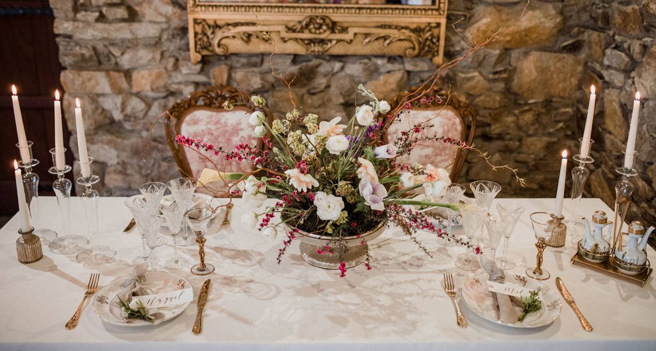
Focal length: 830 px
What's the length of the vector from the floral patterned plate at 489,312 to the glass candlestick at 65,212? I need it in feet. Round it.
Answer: 4 feet
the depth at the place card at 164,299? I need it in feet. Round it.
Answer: 6 feet
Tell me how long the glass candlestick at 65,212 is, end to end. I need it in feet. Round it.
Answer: 1 foot
